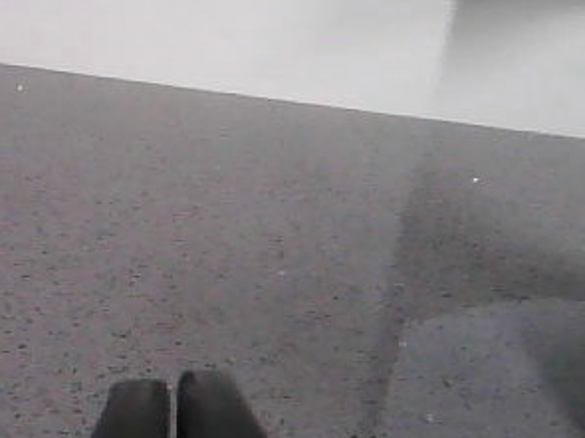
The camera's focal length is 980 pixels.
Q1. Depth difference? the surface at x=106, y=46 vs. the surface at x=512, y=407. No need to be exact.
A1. The difference in camera distance, the surface at x=106, y=46 minus the surface at x=512, y=407, is 30 centimetres.

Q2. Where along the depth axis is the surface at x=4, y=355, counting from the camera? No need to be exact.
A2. The picture puts the surface at x=4, y=355 at a depth of 34 centimetres.

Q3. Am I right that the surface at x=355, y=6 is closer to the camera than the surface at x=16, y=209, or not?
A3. No.

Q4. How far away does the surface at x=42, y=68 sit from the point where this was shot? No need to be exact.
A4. The distance from the camera to the surface at x=42, y=68 comes out to 67 centimetres.

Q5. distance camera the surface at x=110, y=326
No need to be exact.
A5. The estimated depth of the surface at x=110, y=326 from the camera is 37 centimetres.

